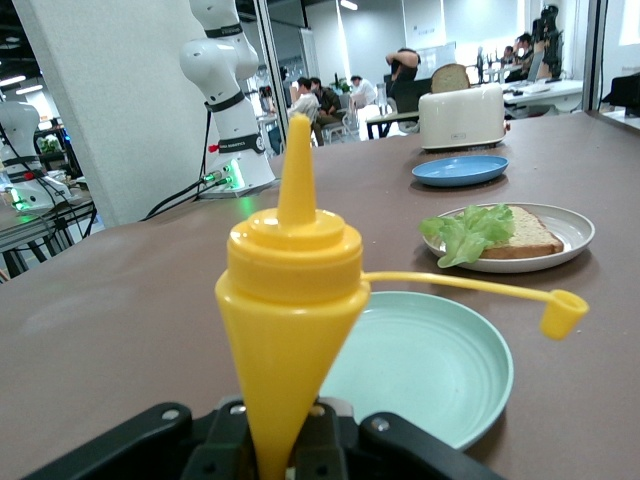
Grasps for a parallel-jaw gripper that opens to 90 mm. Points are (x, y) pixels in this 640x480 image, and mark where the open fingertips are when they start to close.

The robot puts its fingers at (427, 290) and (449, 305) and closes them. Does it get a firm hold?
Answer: Yes

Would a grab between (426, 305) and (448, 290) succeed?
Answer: No

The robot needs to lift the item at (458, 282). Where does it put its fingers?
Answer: [[428, 292], [448, 303]]

